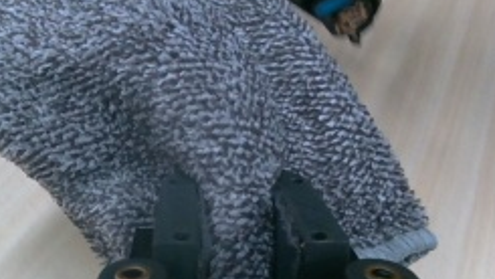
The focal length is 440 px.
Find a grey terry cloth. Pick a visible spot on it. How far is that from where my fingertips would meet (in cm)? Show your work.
Where the fingertips would meet: at (227, 207), depth: about 11.4 cm
Grey terry cloth: at (128, 65), depth: about 9.9 cm
Ahead = object depth - fingertip depth = 9.9 - 11.4 = -1.5 cm
Right of the fingertips: about -2.4 cm
Down from the fingertips: about -3.3 cm
Straight-line distance = sqrt(ahead^2 + right^2 + down^2) = sqrt((-1.5)^2 + (-2.4)^2 + (-3.3)^2) = 4.3 cm
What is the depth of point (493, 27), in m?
0.290
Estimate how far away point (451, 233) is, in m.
0.209
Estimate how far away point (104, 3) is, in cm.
10.4
